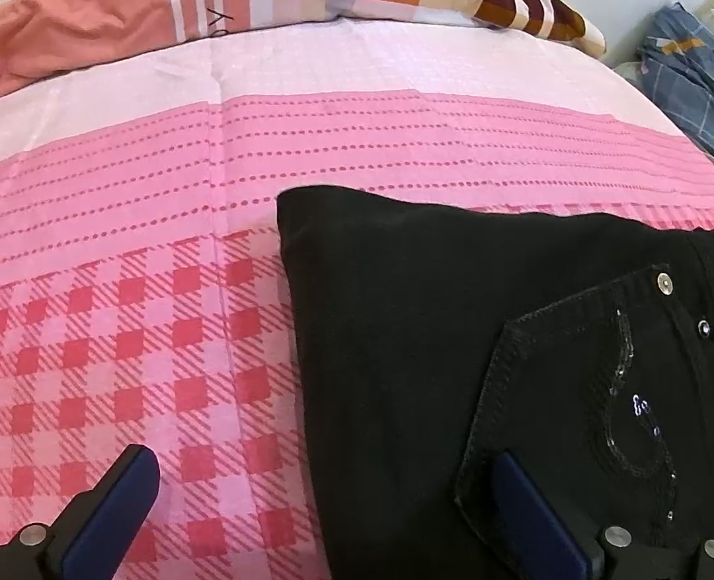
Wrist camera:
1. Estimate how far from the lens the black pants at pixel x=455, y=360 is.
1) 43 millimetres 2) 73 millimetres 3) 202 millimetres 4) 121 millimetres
4)
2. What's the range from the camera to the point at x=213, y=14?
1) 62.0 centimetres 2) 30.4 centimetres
2)
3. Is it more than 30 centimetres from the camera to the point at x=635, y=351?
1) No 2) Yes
1)
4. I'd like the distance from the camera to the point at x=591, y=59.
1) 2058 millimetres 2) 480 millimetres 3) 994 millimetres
2)
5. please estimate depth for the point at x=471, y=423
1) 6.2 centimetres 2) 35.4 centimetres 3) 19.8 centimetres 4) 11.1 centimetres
4)
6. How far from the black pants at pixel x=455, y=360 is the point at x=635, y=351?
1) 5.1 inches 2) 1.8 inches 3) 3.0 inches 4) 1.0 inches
3)
